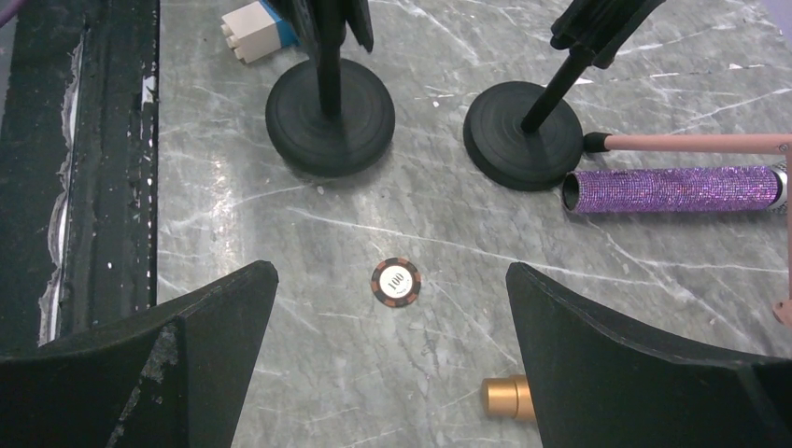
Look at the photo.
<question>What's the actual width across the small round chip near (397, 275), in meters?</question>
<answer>0.040 m</answer>
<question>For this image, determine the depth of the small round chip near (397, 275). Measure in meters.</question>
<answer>0.330 m</answer>
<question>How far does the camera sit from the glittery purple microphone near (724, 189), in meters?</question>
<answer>0.353 m</answer>
